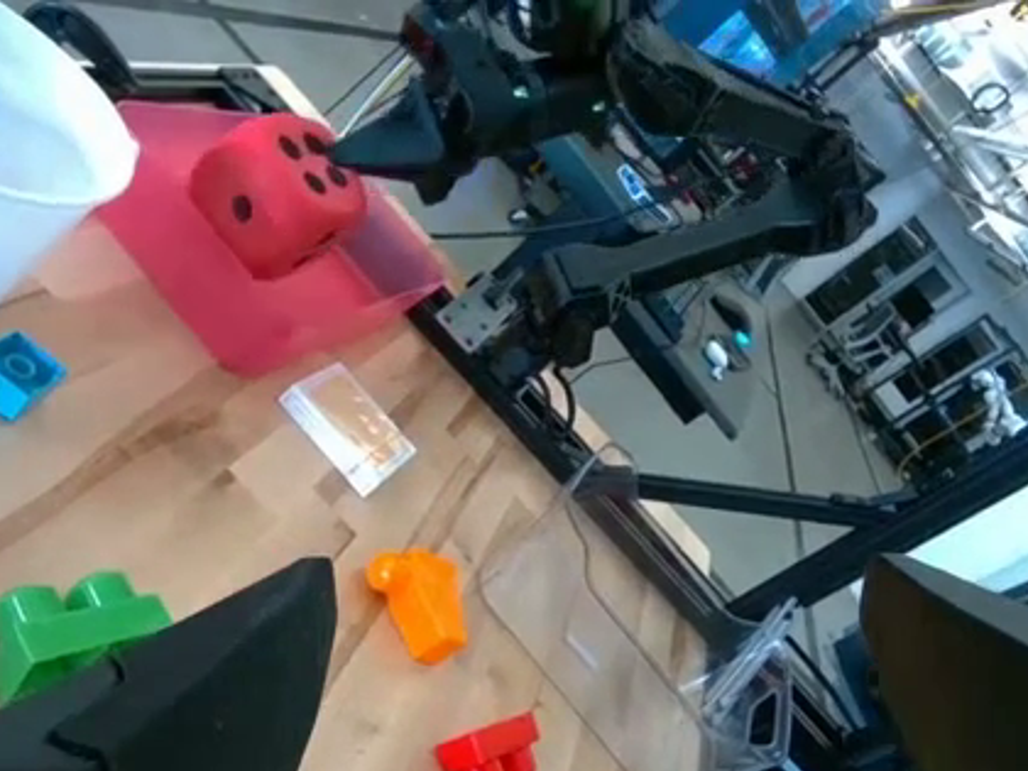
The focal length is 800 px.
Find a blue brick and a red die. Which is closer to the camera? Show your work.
Blue brick: pixel (13, 370), depth ≈ 38.2 cm
Red die: pixel (277, 199), depth ≈ 48.3 cm
Compare the depths: 38.2 < 48.3
Answer: blue brick
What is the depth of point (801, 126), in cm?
64.7
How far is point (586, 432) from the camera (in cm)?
88.9
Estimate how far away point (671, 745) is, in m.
0.659
